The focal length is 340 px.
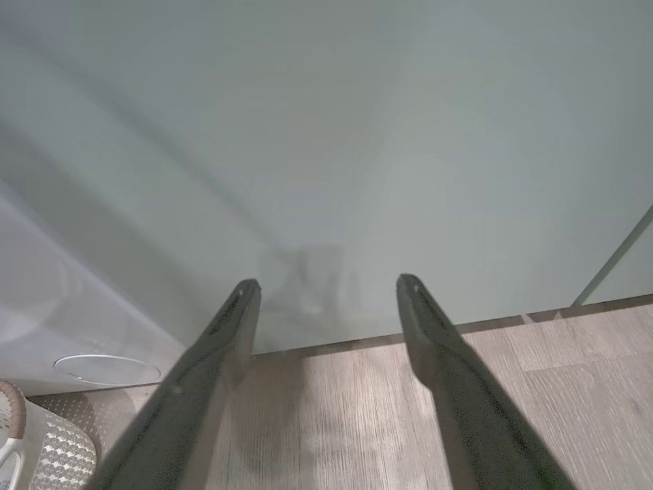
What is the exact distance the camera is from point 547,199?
0.729 ft

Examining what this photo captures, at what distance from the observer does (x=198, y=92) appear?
0.141 metres

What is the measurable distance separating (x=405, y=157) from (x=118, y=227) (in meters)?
0.174

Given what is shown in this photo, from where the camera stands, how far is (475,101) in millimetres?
159

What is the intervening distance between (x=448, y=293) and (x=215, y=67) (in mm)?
266

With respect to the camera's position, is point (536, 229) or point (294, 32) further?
point (536, 229)

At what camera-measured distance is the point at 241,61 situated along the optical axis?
0.439ft

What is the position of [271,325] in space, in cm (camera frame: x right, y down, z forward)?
(-5.3, 7.8, 32.0)

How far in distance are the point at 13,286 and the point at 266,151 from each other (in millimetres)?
222

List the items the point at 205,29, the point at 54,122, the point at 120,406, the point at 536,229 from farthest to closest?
the point at 120,406 > the point at 536,229 > the point at 54,122 > the point at 205,29

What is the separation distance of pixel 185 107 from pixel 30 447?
1.233 ft

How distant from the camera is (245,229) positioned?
211 millimetres

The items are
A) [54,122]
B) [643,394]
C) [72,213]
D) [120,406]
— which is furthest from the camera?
[120,406]

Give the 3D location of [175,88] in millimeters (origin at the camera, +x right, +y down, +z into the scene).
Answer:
(-64, -66, 139)

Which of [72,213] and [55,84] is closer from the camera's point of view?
[55,84]

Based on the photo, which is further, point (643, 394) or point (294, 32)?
point (643, 394)

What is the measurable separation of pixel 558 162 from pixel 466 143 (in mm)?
67

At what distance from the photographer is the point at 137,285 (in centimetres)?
24.7

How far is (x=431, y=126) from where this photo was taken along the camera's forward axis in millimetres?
168

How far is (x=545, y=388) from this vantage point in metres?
0.396

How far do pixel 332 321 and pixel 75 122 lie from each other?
0.835 feet

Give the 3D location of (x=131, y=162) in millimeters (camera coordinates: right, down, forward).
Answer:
(-98, -41, 164)

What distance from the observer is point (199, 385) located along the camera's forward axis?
6.9cm
